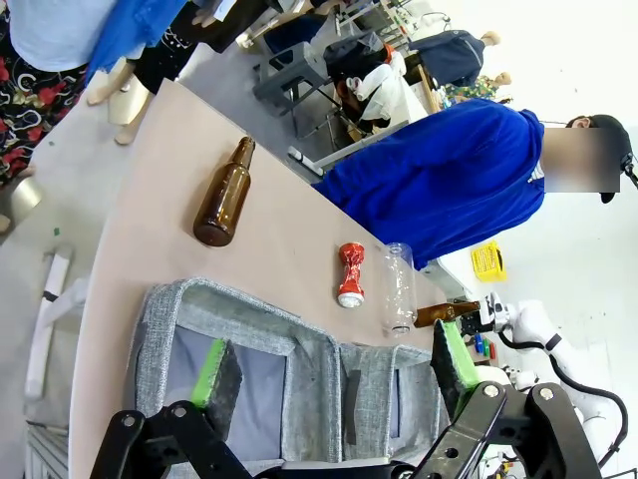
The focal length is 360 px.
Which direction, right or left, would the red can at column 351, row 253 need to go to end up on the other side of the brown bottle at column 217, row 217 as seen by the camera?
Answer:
left
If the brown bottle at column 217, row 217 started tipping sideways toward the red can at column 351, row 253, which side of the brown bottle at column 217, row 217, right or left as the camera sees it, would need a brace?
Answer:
right
